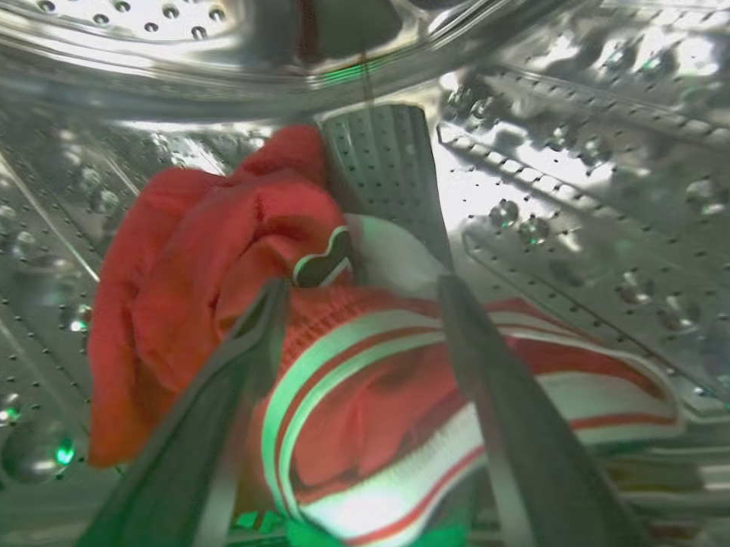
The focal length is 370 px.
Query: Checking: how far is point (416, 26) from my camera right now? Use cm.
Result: 23.1 centimetres
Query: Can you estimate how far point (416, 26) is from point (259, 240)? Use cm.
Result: 17.9 centimetres
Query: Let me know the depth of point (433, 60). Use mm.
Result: 240 millimetres
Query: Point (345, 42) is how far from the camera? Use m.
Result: 0.240 metres
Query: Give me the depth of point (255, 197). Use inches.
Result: 6.4 inches
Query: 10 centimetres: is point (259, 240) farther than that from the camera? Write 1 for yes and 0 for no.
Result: 1
